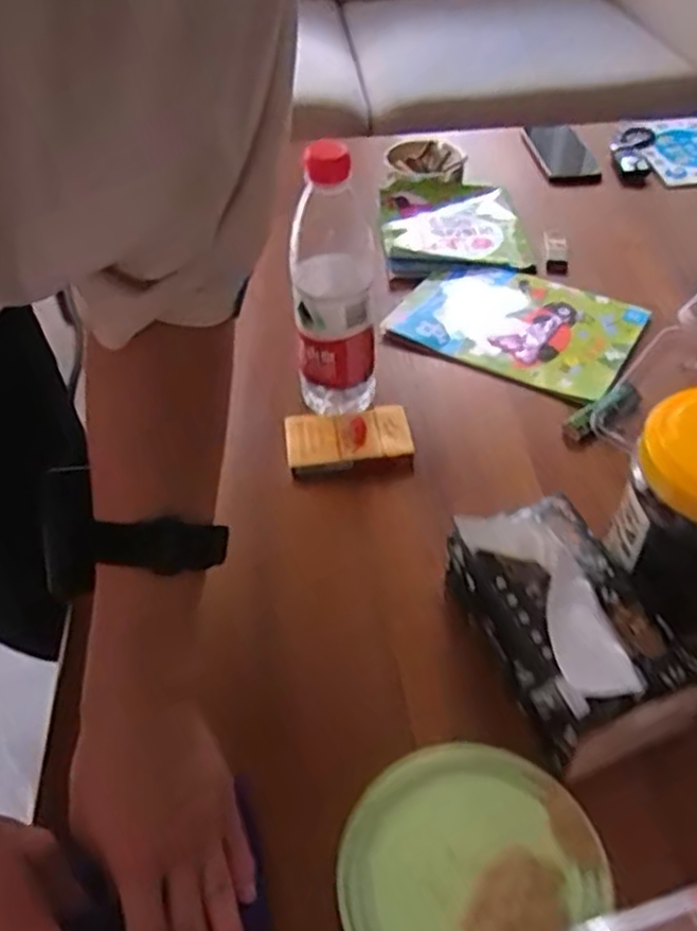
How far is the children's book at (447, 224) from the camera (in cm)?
83.7
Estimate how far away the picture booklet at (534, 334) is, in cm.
72.8
